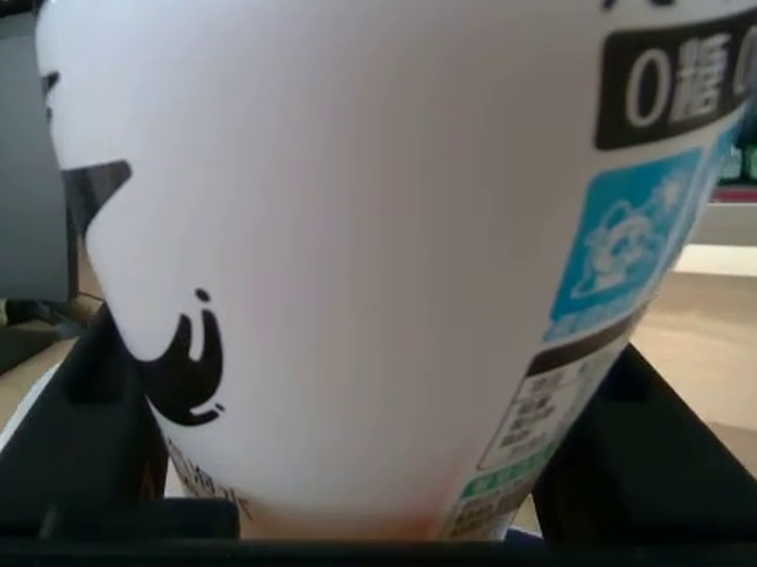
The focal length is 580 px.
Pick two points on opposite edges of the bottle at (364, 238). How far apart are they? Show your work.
Physical size: about 6.4 cm
Edges: (86, 238), (687, 238)
Size in pixels = 687 - 86 = 601 px
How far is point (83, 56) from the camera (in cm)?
5.2
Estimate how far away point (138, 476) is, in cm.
7.7
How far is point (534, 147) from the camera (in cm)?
4.7
